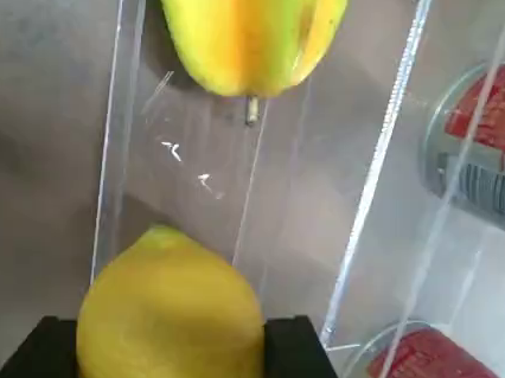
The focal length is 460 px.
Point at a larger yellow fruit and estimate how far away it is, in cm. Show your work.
Pixel: (170, 331)
Endpoints: (77, 345), (262, 345)
Size in the image = 262 - 77 = 185 px
Real size ≈ 5.1 cm
Depth = focal length · real size / size in the image = 460 · 5.1 / 185 = 12.7 cm
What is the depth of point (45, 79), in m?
0.173
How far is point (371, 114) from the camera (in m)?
0.239
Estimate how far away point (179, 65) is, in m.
0.191
